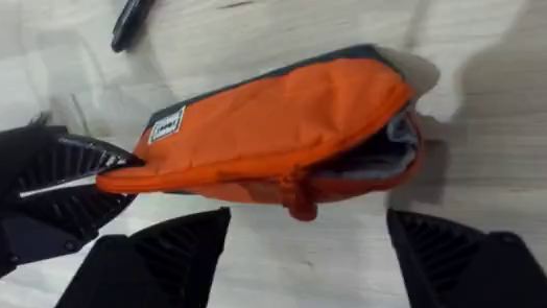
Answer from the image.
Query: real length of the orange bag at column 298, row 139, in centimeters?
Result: It measures roughly 15.2 centimeters.
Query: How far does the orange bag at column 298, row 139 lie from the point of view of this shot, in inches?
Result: About 7.6 inches.
